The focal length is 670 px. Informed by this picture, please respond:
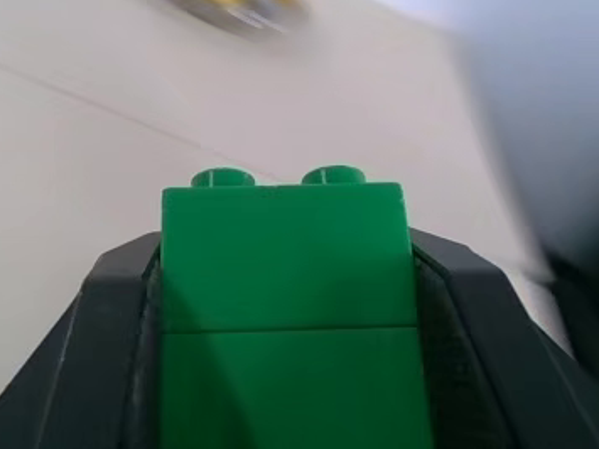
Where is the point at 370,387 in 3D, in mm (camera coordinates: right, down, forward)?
(8, 19, 82)

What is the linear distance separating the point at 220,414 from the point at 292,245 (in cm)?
2.3

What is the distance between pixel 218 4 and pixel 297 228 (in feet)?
1.575

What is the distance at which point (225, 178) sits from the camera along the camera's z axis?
9.3 centimetres

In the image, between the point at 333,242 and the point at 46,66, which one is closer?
the point at 333,242

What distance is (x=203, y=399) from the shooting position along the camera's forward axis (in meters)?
0.080

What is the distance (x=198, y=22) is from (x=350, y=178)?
476mm

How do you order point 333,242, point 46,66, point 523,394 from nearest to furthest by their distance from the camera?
1. point 523,394
2. point 333,242
3. point 46,66

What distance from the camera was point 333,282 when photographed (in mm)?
85

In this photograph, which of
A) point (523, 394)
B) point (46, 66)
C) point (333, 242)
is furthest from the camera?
point (46, 66)

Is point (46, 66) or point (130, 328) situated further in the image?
point (46, 66)

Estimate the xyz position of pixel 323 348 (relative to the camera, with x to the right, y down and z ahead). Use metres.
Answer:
(0.003, 0.015, 0.083)

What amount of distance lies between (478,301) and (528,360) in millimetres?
10

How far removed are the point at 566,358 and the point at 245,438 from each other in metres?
0.037

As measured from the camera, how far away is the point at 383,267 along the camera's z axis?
0.086 meters

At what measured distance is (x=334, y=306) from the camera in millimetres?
84

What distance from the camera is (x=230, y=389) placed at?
0.266 feet

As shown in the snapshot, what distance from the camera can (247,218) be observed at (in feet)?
0.287

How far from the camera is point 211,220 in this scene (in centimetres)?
8.7

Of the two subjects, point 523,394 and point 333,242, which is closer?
point 523,394

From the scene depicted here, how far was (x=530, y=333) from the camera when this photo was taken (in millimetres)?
72

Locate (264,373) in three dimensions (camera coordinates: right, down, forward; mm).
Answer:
(-4, 18, 82)
